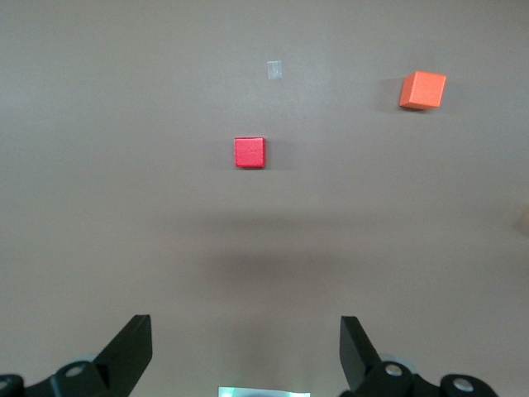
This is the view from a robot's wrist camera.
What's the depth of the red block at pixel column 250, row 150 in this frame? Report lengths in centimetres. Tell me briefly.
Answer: Somewhere near 53.6 cm.
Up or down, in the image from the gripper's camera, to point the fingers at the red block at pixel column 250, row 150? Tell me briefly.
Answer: Up from the camera's view.
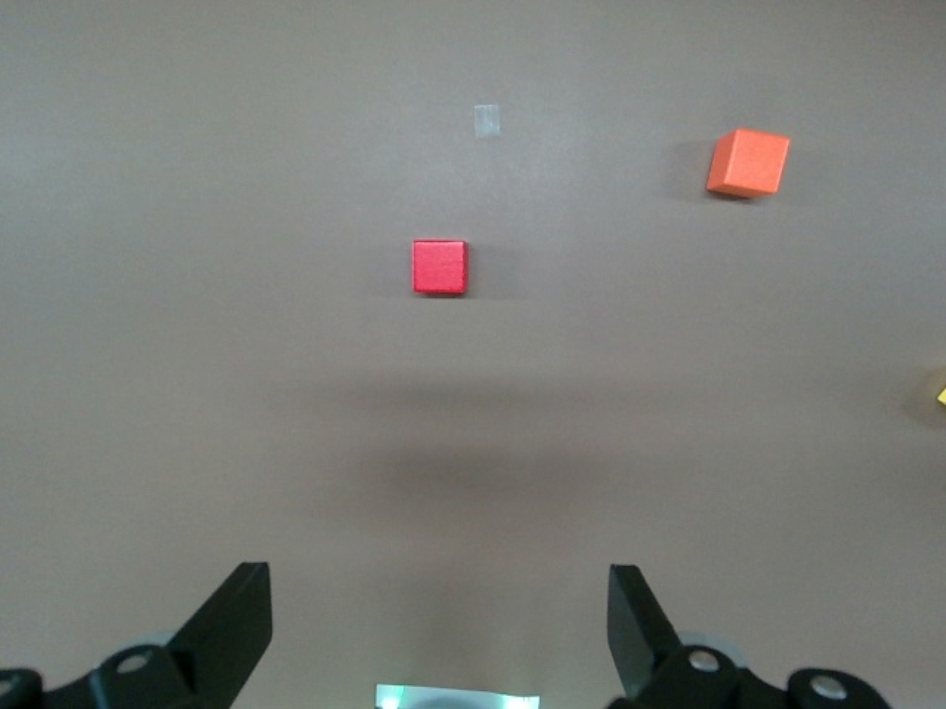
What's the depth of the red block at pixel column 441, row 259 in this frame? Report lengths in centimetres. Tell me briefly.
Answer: Somewhere near 53.5 cm.
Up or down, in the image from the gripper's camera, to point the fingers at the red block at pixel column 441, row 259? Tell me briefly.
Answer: Up from the camera's view.
